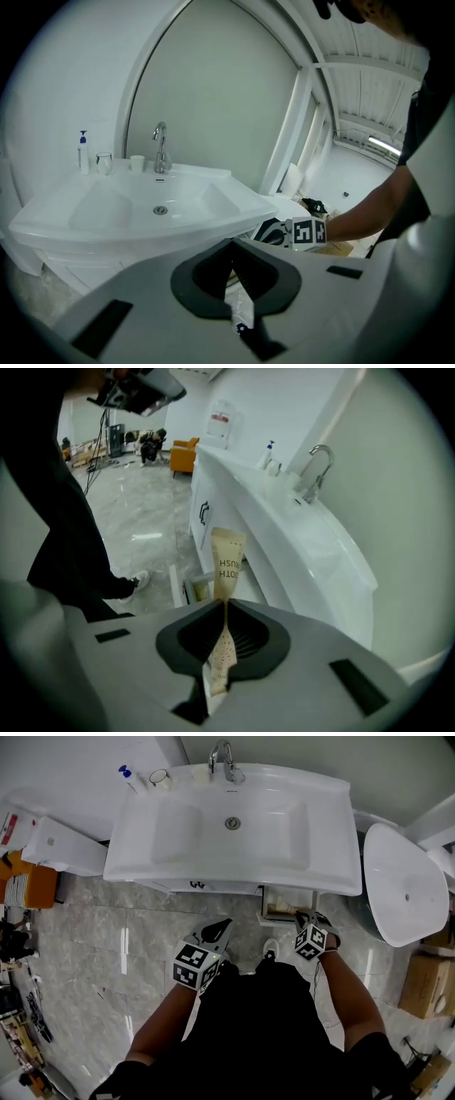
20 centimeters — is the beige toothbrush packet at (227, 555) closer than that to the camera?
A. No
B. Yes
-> B
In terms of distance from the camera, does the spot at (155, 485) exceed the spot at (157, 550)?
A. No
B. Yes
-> B
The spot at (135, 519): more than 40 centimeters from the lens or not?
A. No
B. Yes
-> B
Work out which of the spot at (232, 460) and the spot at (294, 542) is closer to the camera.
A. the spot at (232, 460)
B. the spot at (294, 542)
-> B
